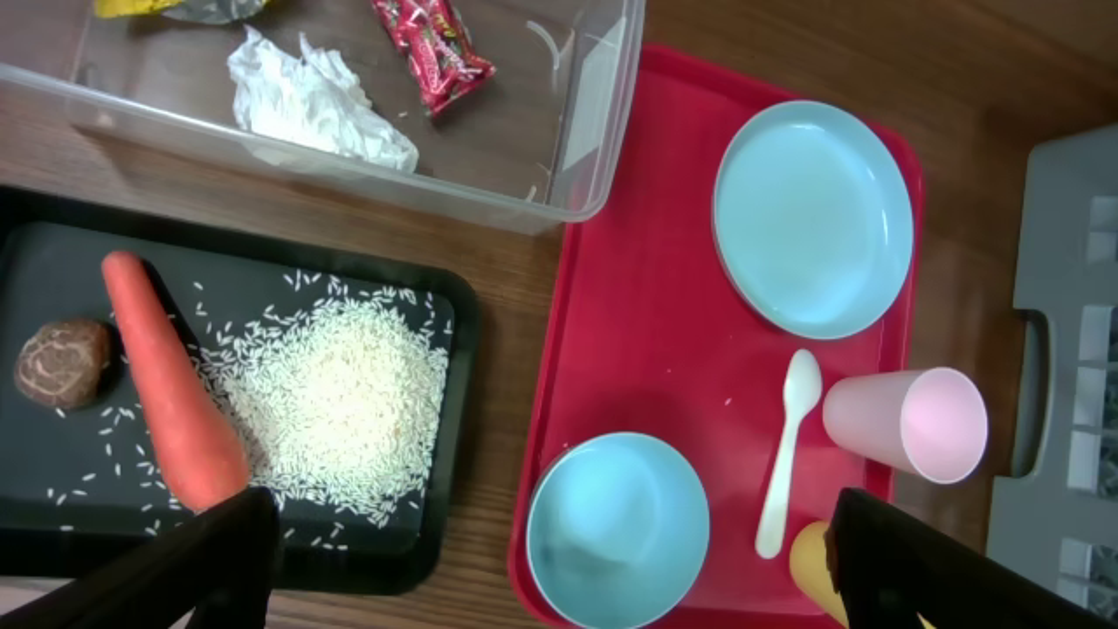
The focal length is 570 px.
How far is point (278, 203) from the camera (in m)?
0.347
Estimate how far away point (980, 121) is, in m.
0.521
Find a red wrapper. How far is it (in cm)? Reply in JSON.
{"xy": [428, 34], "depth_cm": 35.0}
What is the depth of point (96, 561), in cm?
29.4
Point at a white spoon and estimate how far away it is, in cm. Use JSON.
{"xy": [806, 378], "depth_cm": 43.6}
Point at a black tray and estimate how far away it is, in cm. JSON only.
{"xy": [60, 233], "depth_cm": 31.2}
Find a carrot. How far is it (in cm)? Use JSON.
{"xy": [200, 453], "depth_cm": 29.3}
